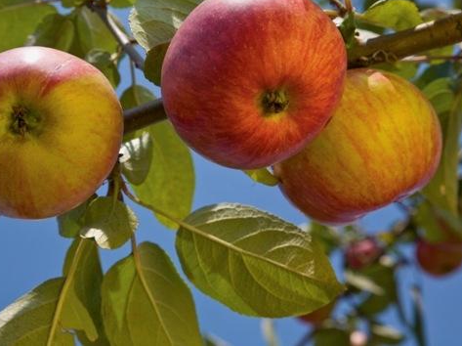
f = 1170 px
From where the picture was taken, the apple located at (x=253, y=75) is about 41 cm away.
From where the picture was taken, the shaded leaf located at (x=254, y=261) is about 47 cm away.
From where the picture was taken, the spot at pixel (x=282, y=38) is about 41 cm away.
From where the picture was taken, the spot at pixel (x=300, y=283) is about 46 cm away.
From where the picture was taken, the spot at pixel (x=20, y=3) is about 62 cm away.
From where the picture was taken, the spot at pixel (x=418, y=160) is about 46 cm away.
